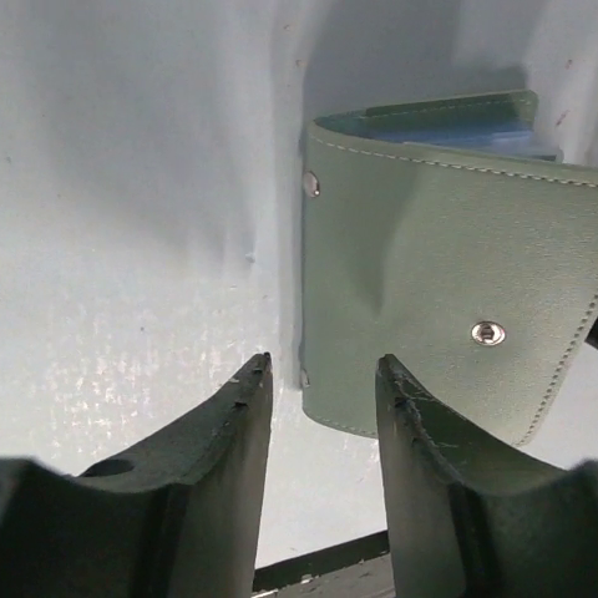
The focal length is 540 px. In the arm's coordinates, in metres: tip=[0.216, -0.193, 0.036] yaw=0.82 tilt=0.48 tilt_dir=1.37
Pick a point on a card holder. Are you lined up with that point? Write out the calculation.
Card holder: at (470, 239)
Where the gripper would land: (285, 309)
Gap right in the picture: about 0.037 m
Gap up in the picture: about 0.036 m
Picture right, in the arm's axes = (cos(yaw), sin(yaw)) = (cos(0.82), sin(0.82)) = (0.682, 0.731)
Picture up, in the arm's axes = (-sin(yaw), cos(yaw)) = (-0.731, 0.682)
Move = gap right * picture right + gap up * picture up = 0.037 * (0.682, 0.731) + 0.036 * (-0.731, 0.682) = (-0.001, 0.052) m
New position = tip + move = (0.216, -0.193) + (-0.001, 0.052) = (0.215, -0.141) m
Length of the move = sqrt((-0.001)^2 + 0.052^2) = 0.052 m
Lined up (within 0.02 m)? 0.052 >= 0.02, so no
